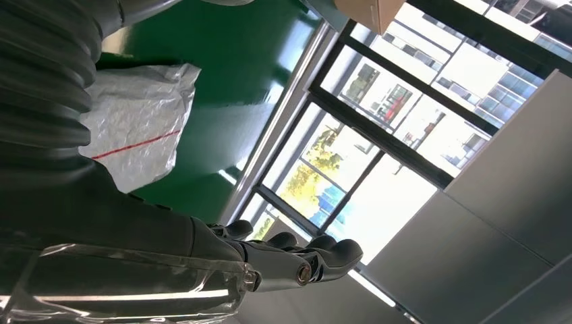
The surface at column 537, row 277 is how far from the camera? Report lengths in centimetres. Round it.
Roughly 176cm.
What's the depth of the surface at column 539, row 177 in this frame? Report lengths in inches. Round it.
Depth: 69in.
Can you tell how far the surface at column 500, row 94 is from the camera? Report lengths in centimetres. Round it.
Approximately 197cm.
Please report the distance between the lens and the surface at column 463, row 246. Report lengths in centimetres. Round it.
It's about 189cm away.
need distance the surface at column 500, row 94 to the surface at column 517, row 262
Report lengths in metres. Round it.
Around 1.11m, point to point.
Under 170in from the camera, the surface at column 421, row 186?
Yes.
